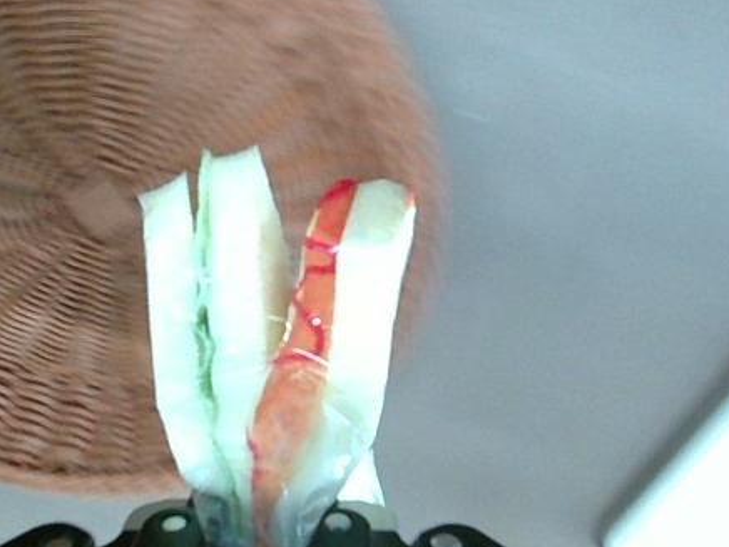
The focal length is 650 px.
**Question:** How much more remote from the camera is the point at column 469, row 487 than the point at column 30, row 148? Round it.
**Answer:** The point at column 469, row 487 sits deeper in the scene than the point at column 30, row 148, by 16 cm.

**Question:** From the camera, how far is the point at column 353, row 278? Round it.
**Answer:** The depth of the point at column 353, row 278 is 13 cm.

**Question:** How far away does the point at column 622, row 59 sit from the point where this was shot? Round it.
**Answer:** In this image, the depth of the point at column 622, row 59 is roughly 31 cm.

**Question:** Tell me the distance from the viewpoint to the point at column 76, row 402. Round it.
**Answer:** The z-distance from the camera to the point at column 76, row 402 is 34 cm.

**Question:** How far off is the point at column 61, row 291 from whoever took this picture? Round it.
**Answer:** By my estimate, the point at column 61, row 291 is 32 cm from the camera.

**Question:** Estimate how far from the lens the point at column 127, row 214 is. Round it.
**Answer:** Relative to the camera, the point at column 127, row 214 sits at a depth of 30 cm.

